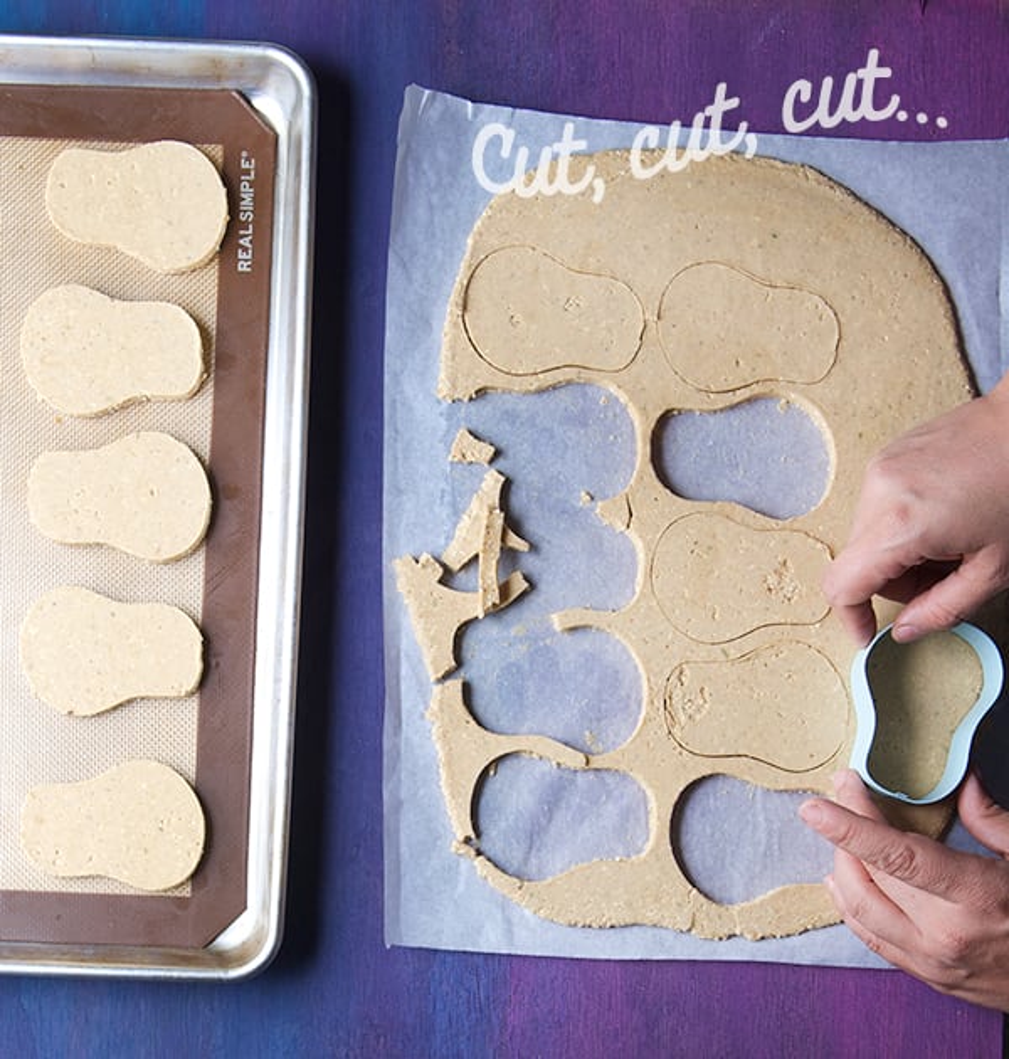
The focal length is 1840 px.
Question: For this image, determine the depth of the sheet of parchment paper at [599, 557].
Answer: Approximately 25.7 inches.

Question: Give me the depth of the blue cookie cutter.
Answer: Approximately 24.8 inches.

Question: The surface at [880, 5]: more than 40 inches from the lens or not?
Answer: No.

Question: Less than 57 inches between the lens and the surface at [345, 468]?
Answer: Yes.

